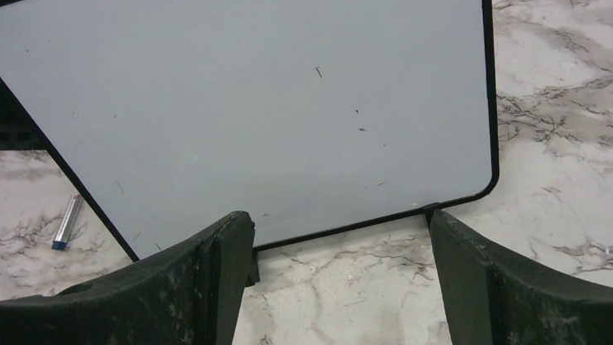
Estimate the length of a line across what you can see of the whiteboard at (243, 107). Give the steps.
True span ≈ 29.8 cm
Edge pixels: (31, 119), (492, 95)
Span in the image = sqrt((492 - 31)^2 + (119 - 95)^2) = 462 px
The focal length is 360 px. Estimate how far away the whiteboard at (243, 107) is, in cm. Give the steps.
Depth = focal length * true span / span in the image = 360 * 29.8 / 462 = 23.2 cm
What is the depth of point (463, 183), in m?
0.274
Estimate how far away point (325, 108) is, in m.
0.236
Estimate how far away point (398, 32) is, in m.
0.215
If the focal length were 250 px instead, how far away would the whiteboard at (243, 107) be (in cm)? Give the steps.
Depth = focal length * true span / span in the image = 250 * 29.8 / 462 = 16.1 cm
